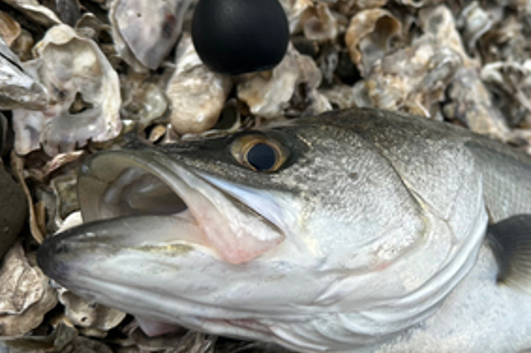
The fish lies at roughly 12 inches from the camera.
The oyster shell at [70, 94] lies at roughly 13 inches from the camera.
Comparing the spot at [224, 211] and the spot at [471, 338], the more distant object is the spot at [471, 338].
